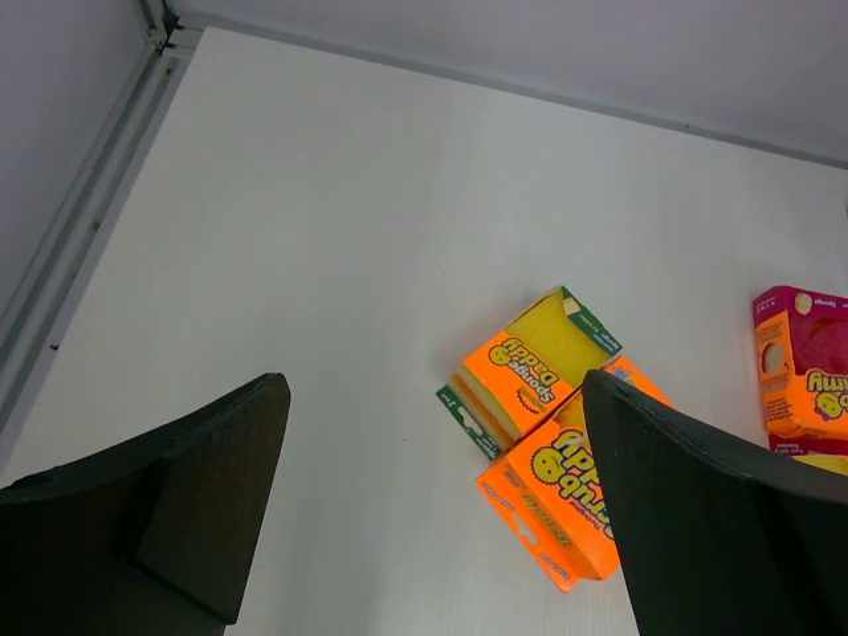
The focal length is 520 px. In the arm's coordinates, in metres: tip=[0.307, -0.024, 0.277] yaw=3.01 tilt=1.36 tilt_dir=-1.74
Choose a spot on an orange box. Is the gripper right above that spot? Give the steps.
Orange box: pixel (543, 486)
Going straight down, the gripper lands at: (374, 508)
Offset right in the picture ~ 0.114 m
Offset up in the picture ~ 0.012 m
Picture right, in the arm's axes = (cos(yaw), sin(yaw)) = (cos(3.01), sin(3.01)) = (-0.991, 0.131)
Picture up, in the arm's axes = (-sin(yaw), cos(yaw)) = (-0.131, -0.991)
Move = offset right * picture right + offset up * picture up = 0.114 * (-0.991, 0.131) + 0.012 * (-0.131, -0.991) = (-0.115, 0.003) m
Goal = tip + move = (0.307, -0.024) + (-0.115, 0.003) = (0.192, -0.021) m
Distance to move = sqrt((-0.115)**2 + 0.003**2) = 0.115 m
Lined up (within 0.02 m)? 0.115 >= 0.02, so no
